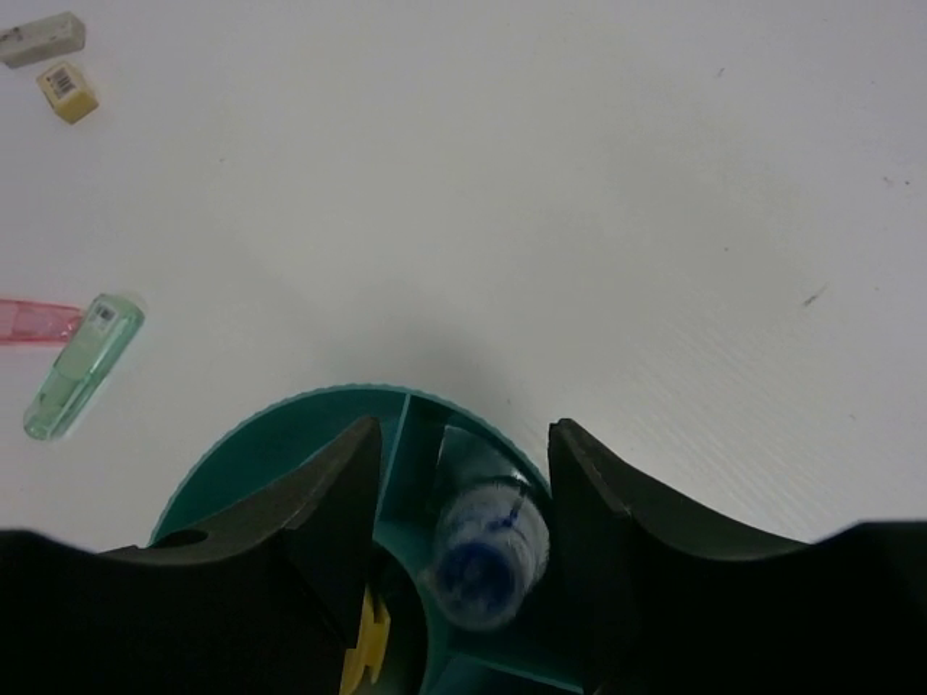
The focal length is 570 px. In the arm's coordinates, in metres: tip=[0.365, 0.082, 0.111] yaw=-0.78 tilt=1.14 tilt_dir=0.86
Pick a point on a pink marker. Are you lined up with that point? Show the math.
Pink marker: at (26, 322)
Spot straight below the gripper: (503, 473)
Error right in the image ≈ -0.268 m
Error up in the image ≈ 0.087 m
Image right, in the arm's axes = (cos(yaw), sin(yaw)) = (cos(-0.78), sin(-0.78)) = (0.711, -0.703)
Image up, in the arm's axes = (-sin(yaw), cos(yaw)) = (0.703, 0.711)
Move = error right · image right + error up · image up = -0.268 · (0.711, -0.703) + 0.087 · (0.703, 0.711) = (-0.129, 0.250) m
New position = tip + move = (0.365, 0.082) + (-0.129, 0.250) = (0.236, 0.332) m
Distance to move = √((-0.129)² + 0.250²) = 0.281 m
Lined up (within 0.02 m)? 0.281 ≥ 0.02, so no
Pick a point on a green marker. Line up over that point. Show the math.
Green marker: at (113, 319)
Spot straight below the gripper: (503, 473)
Error right in the image ≈ -0.208 m
Error up in the image ≈ 0.084 m
Image right, in the arm's axes = (cos(yaw), sin(yaw)) = (cos(-0.78), sin(-0.78)) = (0.711, -0.703)
Image up, in the arm's axes = (-sin(yaw), cos(yaw)) = (0.703, 0.711)
Move = error right · image right + error up · image up = -0.208 · (0.711, -0.703) + 0.084 · (0.703, 0.711) = (-0.089, 0.206) m
New position = tip + move = (0.365, 0.082) + (-0.089, 0.206) = (0.276, 0.288) m
Distance to move = √((-0.089)² + 0.206²) = 0.224 m
Already lined up (within 0.02 m)? 0.224 ≥ 0.02, so no
